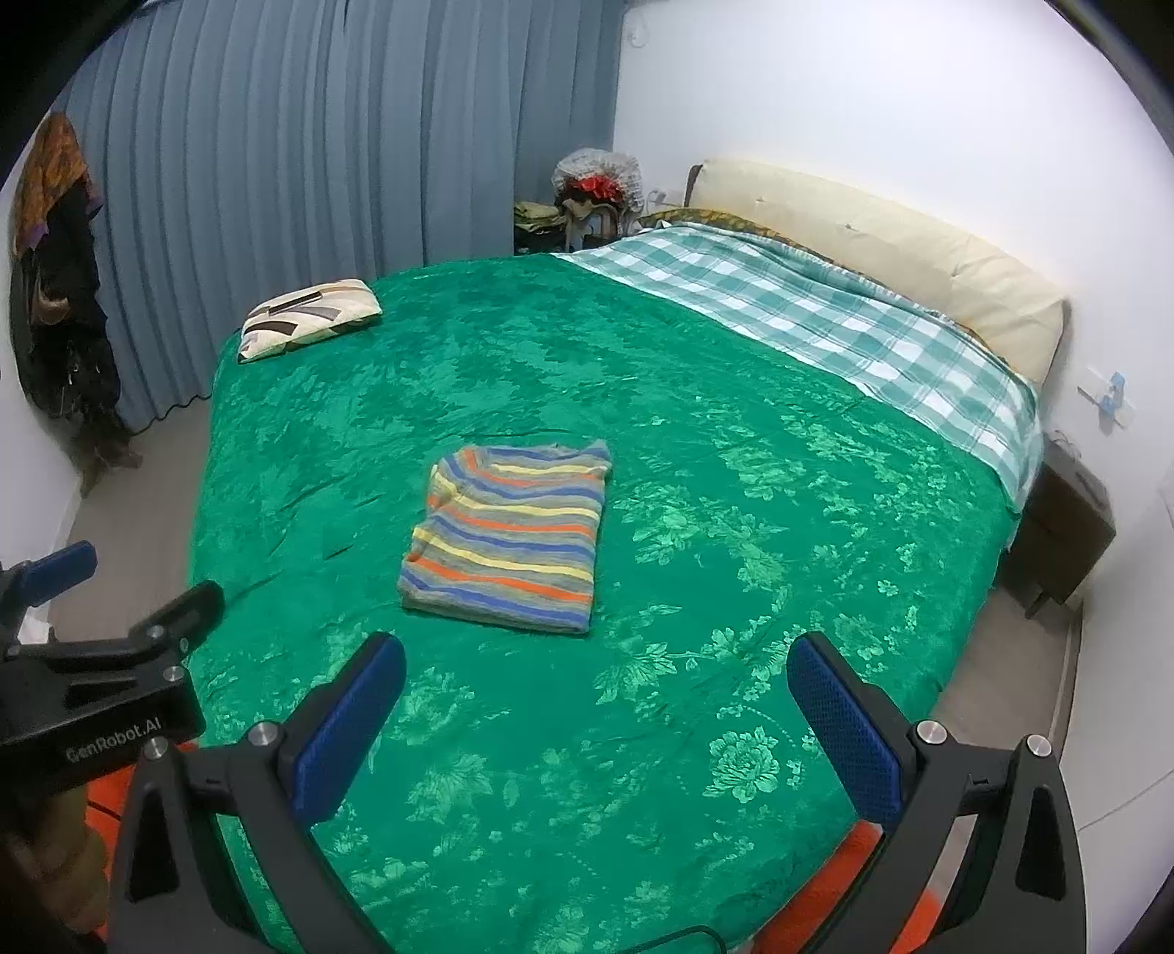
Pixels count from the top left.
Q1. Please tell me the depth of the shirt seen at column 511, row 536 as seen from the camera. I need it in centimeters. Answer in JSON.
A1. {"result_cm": 47.0}

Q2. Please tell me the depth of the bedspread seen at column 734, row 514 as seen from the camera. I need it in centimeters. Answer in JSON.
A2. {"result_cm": 52.1}

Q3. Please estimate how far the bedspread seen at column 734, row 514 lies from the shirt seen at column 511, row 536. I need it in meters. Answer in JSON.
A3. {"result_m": 0.261}

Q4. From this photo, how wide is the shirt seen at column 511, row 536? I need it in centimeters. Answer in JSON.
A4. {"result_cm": 19.2}

